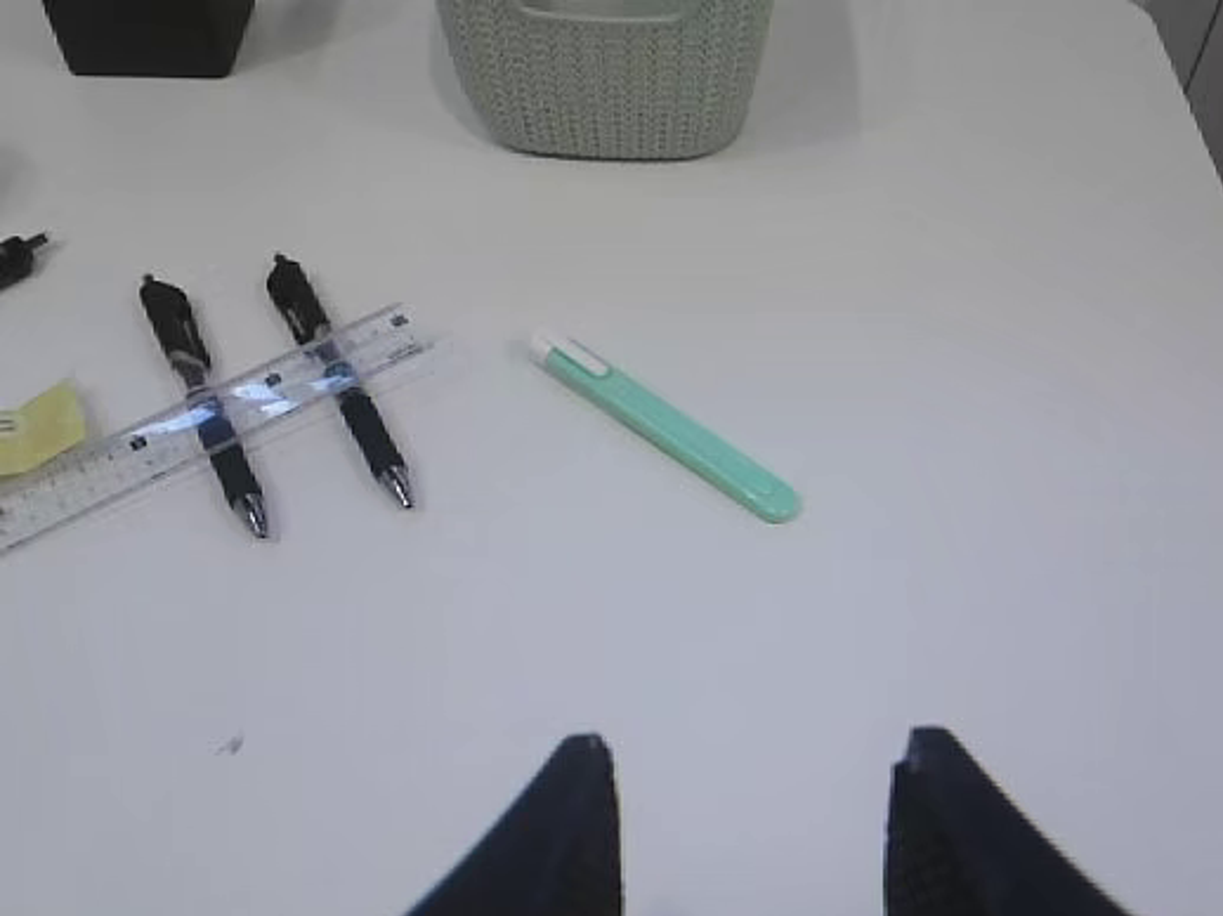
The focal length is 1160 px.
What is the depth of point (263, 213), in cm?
50.7
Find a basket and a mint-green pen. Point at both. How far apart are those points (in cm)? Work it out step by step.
Basket: at (626, 81), depth ≈ 50.5 cm
Mint-green pen: at (759, 489), depth ≈ 41.9 cm
Gap across the image ≈ 18.8 cm
Depth gap = 50.5 − 41.9 = 8.6 cm
Straight-line distance = √(gap across the image² + depth gap²) = √(18.8² + 8.6²) = 20.7 cm
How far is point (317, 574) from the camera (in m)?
0.39
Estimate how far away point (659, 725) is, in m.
0.37
